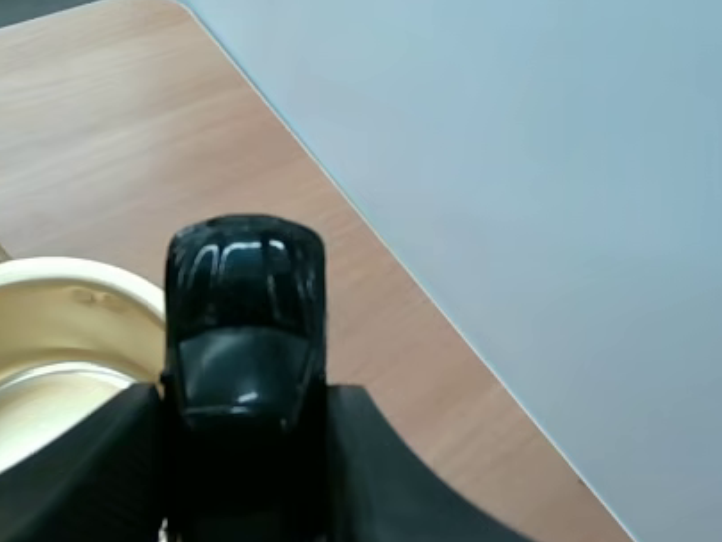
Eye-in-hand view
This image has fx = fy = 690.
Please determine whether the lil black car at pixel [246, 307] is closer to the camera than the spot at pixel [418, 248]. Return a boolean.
true
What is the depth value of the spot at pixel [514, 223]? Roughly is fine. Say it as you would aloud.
three hundred eighteen millimetres
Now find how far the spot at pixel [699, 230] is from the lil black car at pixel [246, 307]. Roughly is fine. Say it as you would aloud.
one hundred eighty-two millimetres
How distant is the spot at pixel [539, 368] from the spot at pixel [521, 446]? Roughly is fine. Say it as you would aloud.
forty-seven millimetres
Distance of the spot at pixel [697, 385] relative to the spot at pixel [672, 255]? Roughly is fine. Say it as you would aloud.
fifty-five millimetres
